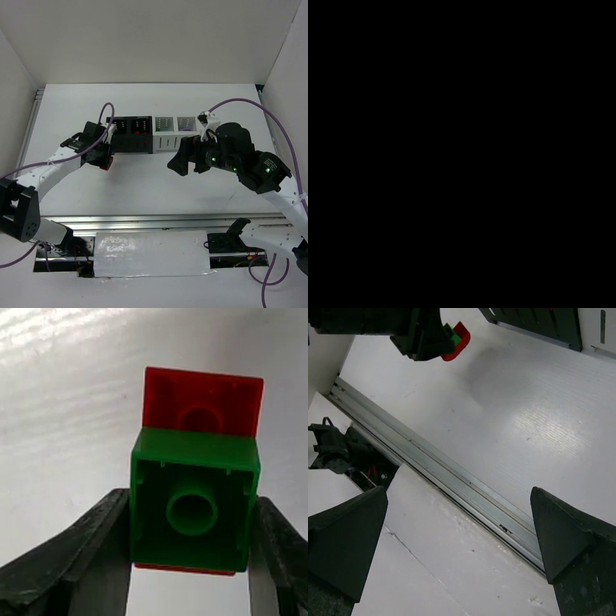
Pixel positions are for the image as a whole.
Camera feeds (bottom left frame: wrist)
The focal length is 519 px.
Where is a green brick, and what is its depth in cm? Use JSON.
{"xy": [191, 506], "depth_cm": 14.3}
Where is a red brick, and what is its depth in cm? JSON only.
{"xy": [204, 399], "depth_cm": 13.7}
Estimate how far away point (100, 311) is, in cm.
20.0
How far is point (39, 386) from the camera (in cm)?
21.0
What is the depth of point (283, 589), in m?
0.080
